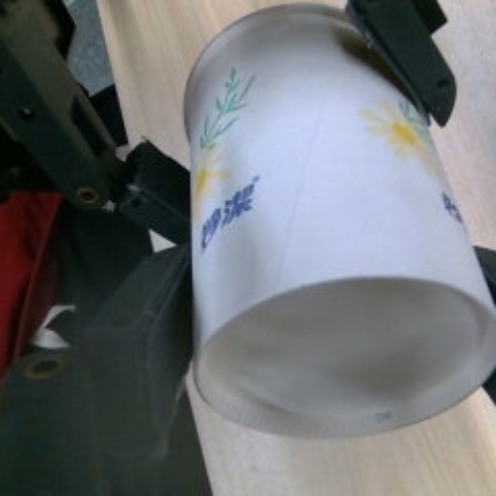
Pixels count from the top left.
The paper cup at pixel <350, 329> measures 4.3 centimeters across.
The longest visible dimension of the paper cup at pixel <350, 329> is 8.7 centimeters.
